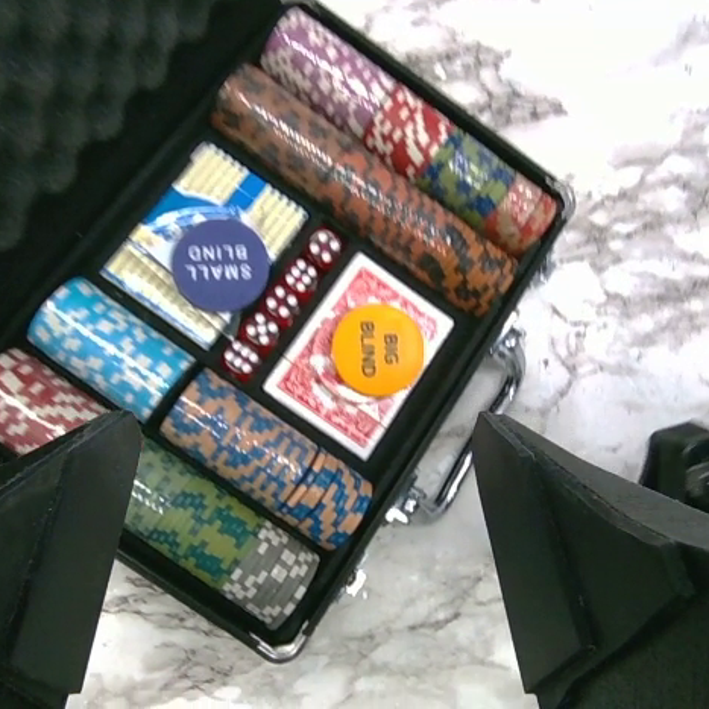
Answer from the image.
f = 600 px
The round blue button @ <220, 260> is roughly 4.7 cm across.
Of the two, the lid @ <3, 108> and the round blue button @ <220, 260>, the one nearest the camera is the lid.
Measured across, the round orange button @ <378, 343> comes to 4.8 cm.
